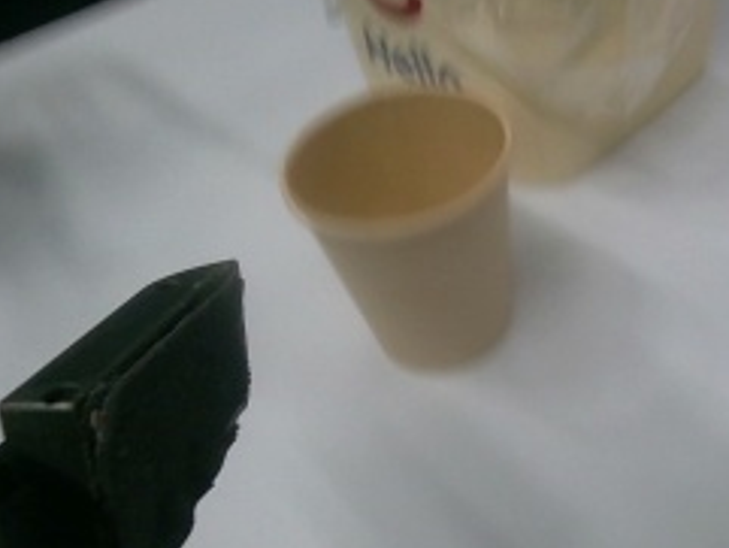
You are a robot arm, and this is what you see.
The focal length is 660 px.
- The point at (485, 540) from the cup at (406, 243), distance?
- I'd say 3.7 inches.
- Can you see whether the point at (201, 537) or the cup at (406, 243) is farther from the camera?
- The point at (201, 537) is the more distant one.
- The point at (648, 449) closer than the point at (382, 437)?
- yes
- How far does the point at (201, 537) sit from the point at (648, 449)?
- 5.8 inches
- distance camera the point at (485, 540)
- It's 7.7 inches away.
